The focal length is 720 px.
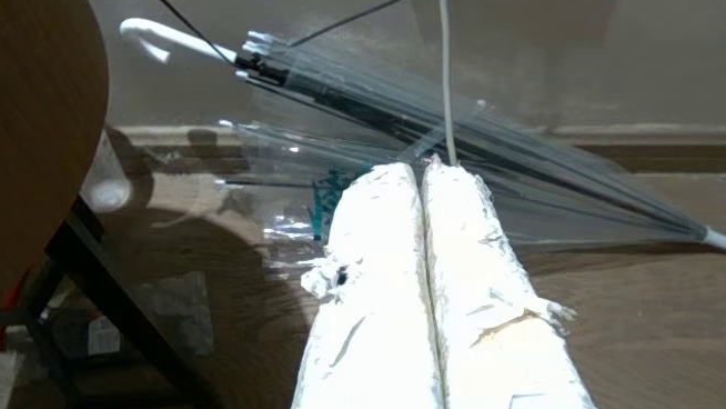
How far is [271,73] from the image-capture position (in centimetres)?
70.9

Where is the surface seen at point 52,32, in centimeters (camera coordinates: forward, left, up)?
(34.8, 15.0, 8.3)

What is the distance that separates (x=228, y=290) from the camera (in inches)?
33.17

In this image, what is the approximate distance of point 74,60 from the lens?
1.222 feet

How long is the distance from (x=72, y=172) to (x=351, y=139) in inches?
17.05

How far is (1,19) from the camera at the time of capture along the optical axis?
30.6 cm

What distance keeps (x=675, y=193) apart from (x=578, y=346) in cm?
24.6

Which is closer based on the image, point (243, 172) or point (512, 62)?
point (512, 62)

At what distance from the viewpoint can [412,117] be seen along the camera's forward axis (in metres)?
0.728

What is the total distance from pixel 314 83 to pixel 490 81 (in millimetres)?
203

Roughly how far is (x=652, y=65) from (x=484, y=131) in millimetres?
194

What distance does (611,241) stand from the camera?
2.664 ft

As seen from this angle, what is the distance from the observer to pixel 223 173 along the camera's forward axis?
92.4 cm

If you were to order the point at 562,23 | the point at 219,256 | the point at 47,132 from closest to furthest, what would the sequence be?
1. the point at 47,132
2. the point at 562,23
3. the point at 219,256

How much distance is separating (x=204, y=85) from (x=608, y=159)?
1.616 ft

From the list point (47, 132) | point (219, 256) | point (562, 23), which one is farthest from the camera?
point (219, 256)

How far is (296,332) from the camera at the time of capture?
0.815 meters

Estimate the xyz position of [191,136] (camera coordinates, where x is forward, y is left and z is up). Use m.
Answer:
(0.906, 0.215, 0.085)

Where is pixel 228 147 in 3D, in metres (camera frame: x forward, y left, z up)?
(0.906, 0.169, 0.071)

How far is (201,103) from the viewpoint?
85.8 centimetres

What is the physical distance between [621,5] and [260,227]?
1.557 ft

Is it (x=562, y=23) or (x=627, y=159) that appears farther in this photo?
(x=627, y=159)

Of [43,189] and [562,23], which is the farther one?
[562,23]
